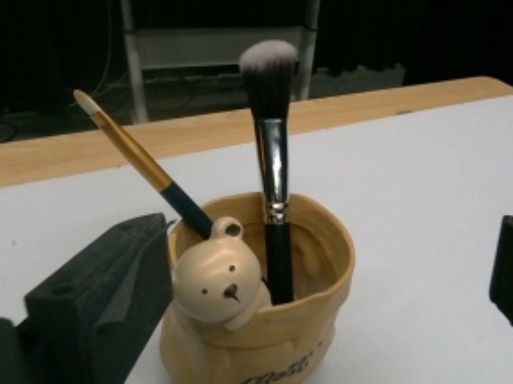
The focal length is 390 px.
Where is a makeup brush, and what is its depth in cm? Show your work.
Pixel: (269, 58)
Endpoints: (267, 42), (267, 257)
Apparent size = 257 − 42 = 215 px
Physical size ≈ 9.4 cm
Depth = focal length × physical size ÷ apparent size = 390 × 9.4 ÷ 215 = 17.1 cm
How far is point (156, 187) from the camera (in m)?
0.153
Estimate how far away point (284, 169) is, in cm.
17.1
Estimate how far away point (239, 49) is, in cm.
163.5
